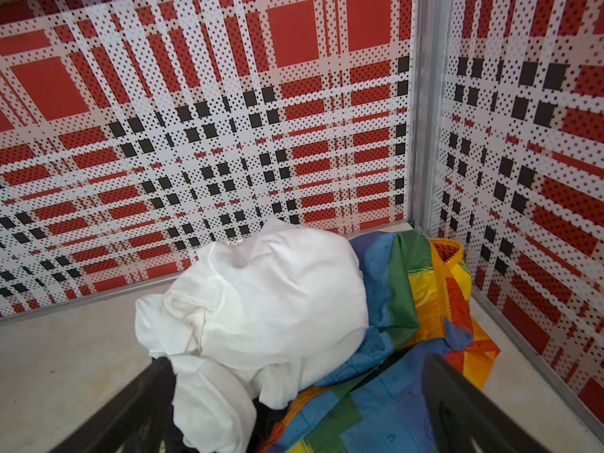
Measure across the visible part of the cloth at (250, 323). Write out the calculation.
Actual size: about 16.3 cm
Opposite edges: (198, 260), (304, 387)
Apparent size = sqrt((304 - 198)^2 + (387 - 260)^2) = 165 px
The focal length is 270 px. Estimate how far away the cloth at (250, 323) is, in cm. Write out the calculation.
Depth = focal length * actual size / apparent size = 270 * 16.3 / 165 = 26.7 cm
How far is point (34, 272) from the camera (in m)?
0.542
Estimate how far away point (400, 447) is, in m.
0.204
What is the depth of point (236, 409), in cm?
22.3
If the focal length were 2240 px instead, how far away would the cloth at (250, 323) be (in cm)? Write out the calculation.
Depth = focal length * actual size / apparent size = 2240 * 16.3 / 165 = 221.3 cm
